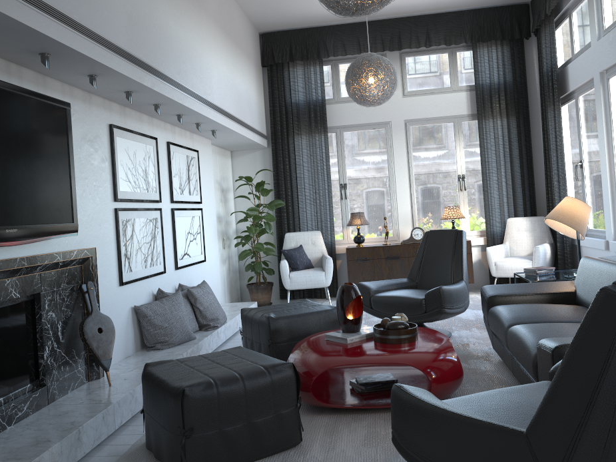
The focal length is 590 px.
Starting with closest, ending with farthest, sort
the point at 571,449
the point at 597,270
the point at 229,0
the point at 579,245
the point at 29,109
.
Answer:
the point at 571,449 < the point at 29,109 < the point at 597,270 < the point at 579,245 < the point at 229,0

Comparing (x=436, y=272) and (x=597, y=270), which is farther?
(x=436, y=272)

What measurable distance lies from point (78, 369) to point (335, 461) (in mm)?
1653

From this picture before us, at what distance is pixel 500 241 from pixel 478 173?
2.78ft

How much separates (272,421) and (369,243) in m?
4.79

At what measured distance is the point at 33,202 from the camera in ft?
9.33

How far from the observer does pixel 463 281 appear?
4.60 meters

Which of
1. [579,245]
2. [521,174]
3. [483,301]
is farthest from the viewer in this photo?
[521,174]

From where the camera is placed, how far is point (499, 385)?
328 cm

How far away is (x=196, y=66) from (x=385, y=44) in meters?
3.04

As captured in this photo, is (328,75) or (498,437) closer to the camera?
(498,437)

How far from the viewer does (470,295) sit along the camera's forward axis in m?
6.58

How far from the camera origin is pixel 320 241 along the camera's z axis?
23.1 ft

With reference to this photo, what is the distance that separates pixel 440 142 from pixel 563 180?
5.08ft

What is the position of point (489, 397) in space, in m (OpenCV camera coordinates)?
(0.61, 0.56, 2.02)

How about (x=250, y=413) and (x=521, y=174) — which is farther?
(x=521, y=174)

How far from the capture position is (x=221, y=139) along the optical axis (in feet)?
20.5

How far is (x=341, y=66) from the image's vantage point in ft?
23.6

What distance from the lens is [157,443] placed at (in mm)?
2580

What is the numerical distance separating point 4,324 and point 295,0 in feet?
15.2

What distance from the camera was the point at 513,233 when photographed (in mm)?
6729

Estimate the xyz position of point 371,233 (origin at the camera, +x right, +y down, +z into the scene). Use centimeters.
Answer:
(78, 3, 723)

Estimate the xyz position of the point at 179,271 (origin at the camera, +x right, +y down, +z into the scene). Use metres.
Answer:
(-1.10, 0.34, 5.09)
